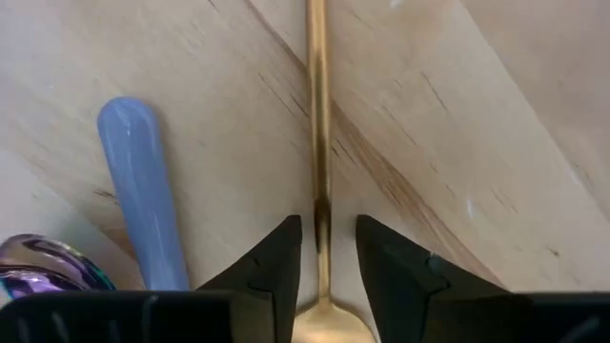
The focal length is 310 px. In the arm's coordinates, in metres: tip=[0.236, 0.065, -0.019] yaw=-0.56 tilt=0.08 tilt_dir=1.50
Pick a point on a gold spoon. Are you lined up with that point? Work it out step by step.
Gold spoon: pixel (327, 324)
Where the gripper would land: (333, 225)
Gap right in the picture ≈ -0.001 m
Gap up in the picture ≈ -0.038 m
Picture right, in the arm's axes = (cos(yaw), sin(yaw)) = (cos(-0.56), sin(-0.56)) = (0.847, -0.531)
Picture up, in the arm's axes = (-sin(yaw), cos(yaw)) = (0.531, 0.847)
Move = gap right * picture right + gap up * picture up = -0.001 * (0.847, -0.531) + (-0.038) * (0.531, 0.847) = (-0.021, -0.032) m
Target = tip + move = (0.236, 0.065) + (-0.021, -0.032) = (0.215, 0.033) m
Length of the move = sqrt((-0.021)^2 + (-0.032)^2) = 0.038 m
Lined up (within 0.02 m)? 0.038 >= 0.02, so no
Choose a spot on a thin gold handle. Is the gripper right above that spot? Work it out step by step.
Thin gold handle: pixel (322, 98)
Where the gripper would land: (333, 225)
Gap right in the picture ≈ -0.004 m
Gap up in the picture ≈ 0.044 m
Picture right, in the arm's axes = (cos(yaw), sin(yaw)) = (cos(-0.56), sin(-0.56)) = (0.847, -0.531)
Picture up, in the arm's axes = (-sin(yaw), cos(yaw)) = (0.531, 0.847)
Move = gap right * picture right + gap up * picture up = -0.004 * (0.847, -0.531) + 0.044 * (0.531, 0.847) = (0.020, 0.039) m
Target = tip + move = (0.236, 0.065) + (0.020, 0.039) = (0.256, 0.104) m
Length of the move = sqrt(0.020^2 + 0.039^2) = 0.044 m
Lined up (within 0.02 m)? 0.044 >= 0.02, so no
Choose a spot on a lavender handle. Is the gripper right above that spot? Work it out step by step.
Lavender handle: pixel (128, 125)
Where the gripper would land: (333, 225)
Gap right in the picture ≈ -0.063 m
Gap up in the picture ≈ 0.036 m
Picture right, in the arm's axes = (cos(yaw), sin(yaw)) = (cos(-0.56), sin(-0.56)) = (0.847, -0.531)
Picture up, in the arm's axes = (-sin(yaw), cos(yaw)) = (0.531, 0.847)
Move = gap right * picture right + gap up * picture up = -0.063 * (0.847, -0.531) + 0.036 * (0.531, 0.847) = (-0.034, 0.064) m
Target = tip + move = (0.236, 0.065) + (-0.034, 0.064) = (0.202, 0.129) m
Length of the move = sqrt((-0.034)^2 + 0.064^2) = 0.072 m
Lined up (within 0.02 m)? 0.072 >= 0.02, so no
